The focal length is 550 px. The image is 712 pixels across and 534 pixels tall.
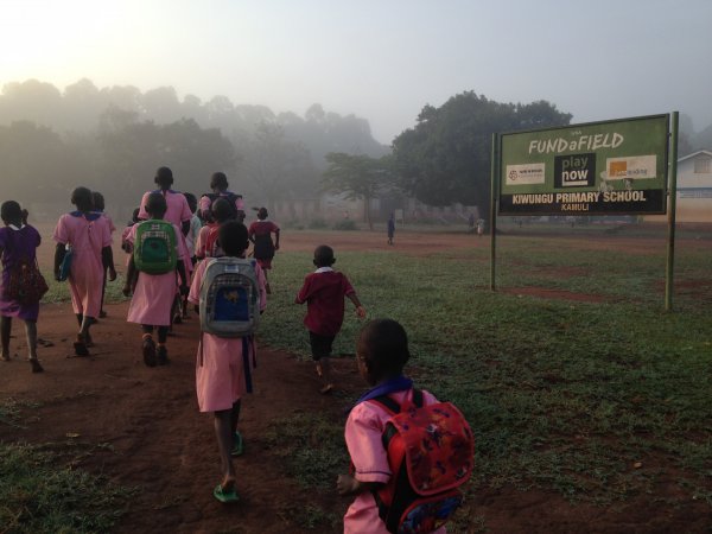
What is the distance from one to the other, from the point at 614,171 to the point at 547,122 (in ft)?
109

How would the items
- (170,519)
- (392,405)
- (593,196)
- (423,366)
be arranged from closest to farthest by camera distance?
(392,405), (170,519), (423,366), (593,196)

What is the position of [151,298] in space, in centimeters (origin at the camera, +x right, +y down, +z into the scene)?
(-204, 31, 552)

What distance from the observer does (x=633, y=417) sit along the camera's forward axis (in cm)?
473

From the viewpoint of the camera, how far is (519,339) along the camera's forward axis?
293 inches

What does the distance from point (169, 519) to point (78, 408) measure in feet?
6.37

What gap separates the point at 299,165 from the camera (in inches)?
2852

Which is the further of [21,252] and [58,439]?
[21,252]

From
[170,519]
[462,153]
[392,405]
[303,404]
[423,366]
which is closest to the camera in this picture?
[392,405]

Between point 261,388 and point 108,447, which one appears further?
point 261,388

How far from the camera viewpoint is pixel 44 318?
845 cm

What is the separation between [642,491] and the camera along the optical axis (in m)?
3.56

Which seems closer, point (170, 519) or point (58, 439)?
point (170, 519)

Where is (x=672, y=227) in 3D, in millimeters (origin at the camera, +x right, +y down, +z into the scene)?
(5359, -674, 9391)

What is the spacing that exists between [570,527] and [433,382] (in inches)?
99.5

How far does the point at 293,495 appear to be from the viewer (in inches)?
138

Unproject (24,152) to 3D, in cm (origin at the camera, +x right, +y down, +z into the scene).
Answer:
(-2923, -1009, 4884)

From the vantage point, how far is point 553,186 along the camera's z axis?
1087 centimetres

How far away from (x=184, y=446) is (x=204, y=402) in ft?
2.95

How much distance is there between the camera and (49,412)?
179 inches

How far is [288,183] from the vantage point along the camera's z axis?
7100 centimetres

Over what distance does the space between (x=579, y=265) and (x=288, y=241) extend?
18150mm

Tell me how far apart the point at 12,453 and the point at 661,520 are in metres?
4.14
